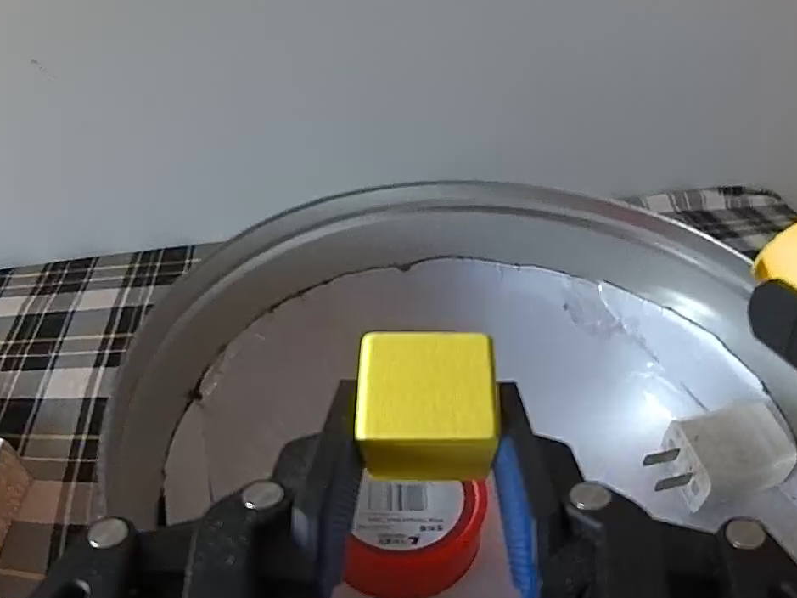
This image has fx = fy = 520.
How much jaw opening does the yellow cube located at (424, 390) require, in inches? 1.1 inches
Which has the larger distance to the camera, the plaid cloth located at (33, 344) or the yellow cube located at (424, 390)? the plaid cloth
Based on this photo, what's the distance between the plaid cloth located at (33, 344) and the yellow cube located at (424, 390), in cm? 25.0 centimetres
